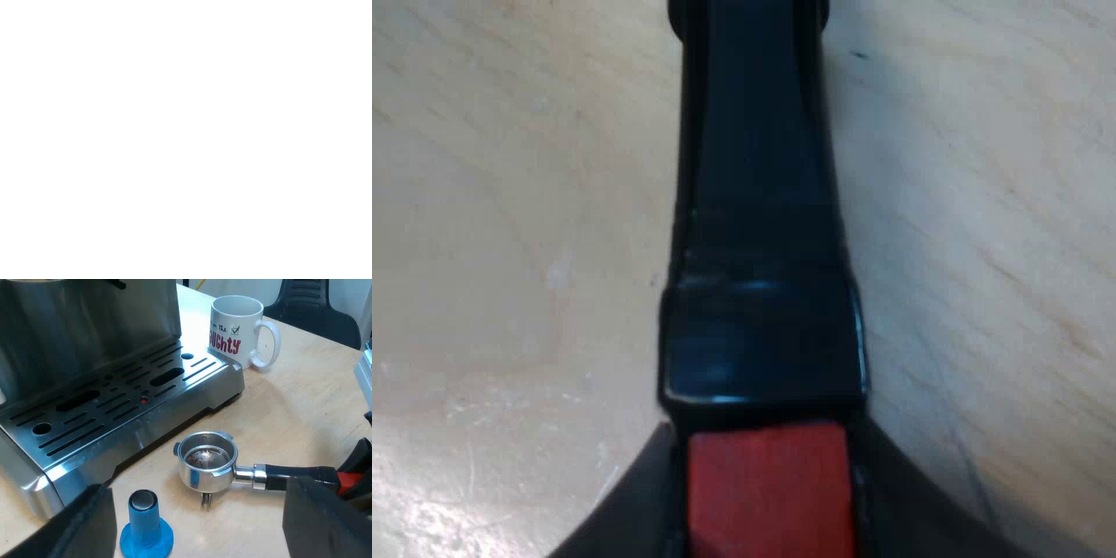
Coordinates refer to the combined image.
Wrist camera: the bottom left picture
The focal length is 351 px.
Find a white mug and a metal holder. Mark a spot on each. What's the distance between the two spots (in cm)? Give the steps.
White mug: at (239, 330), depth ≈ 53.4 cm
Metal holder: at (207, 460), depth ≈ 36.1 cm
Difference in the image plane ≈ 18.9 cm
Depth difference = 53.4 - 36.1 = 17.3 cm
Total distance = sqrt(difference in the image plane^2 + depth difference^2) = sqrt(18.9^2 + 17.3^2) = 25.6 cm
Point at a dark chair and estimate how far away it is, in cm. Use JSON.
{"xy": [313, 305], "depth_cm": 113.4}
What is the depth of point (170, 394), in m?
0.434
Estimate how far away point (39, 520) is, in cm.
35.9
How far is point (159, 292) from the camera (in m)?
0.489
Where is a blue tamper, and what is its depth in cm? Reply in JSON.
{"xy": [145, 526], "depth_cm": 30.0}
